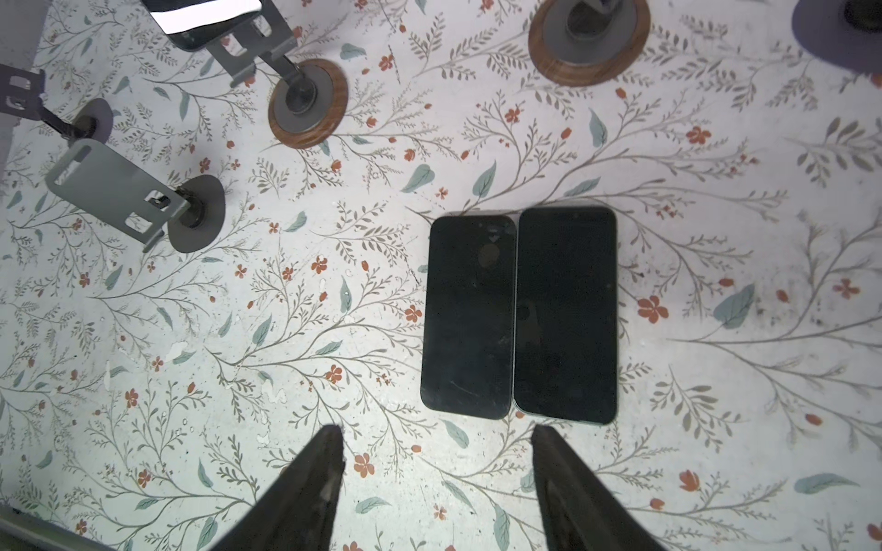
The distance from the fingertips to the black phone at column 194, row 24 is 32.3cm.
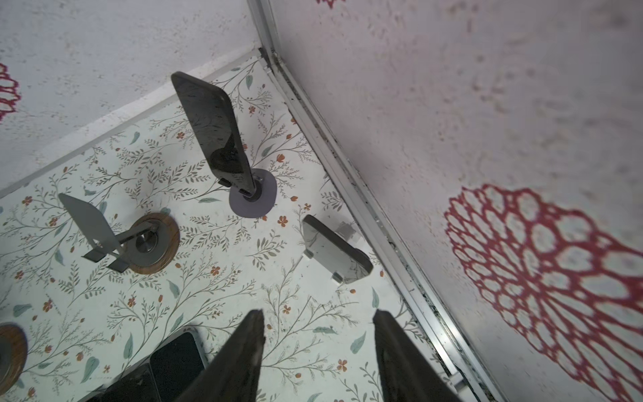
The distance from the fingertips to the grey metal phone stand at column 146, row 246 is 38.4cm.
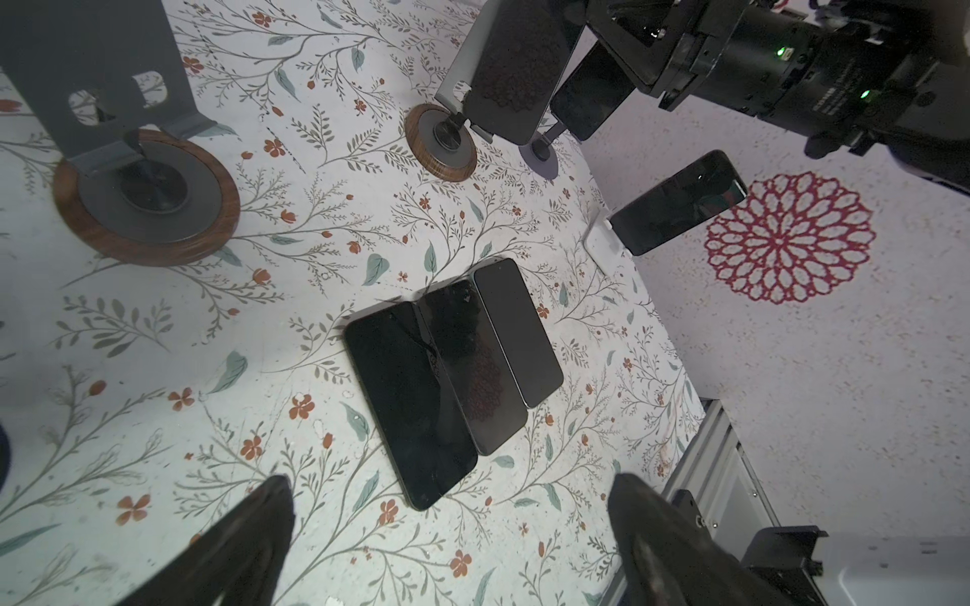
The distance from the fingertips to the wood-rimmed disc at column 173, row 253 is 23.6cm.
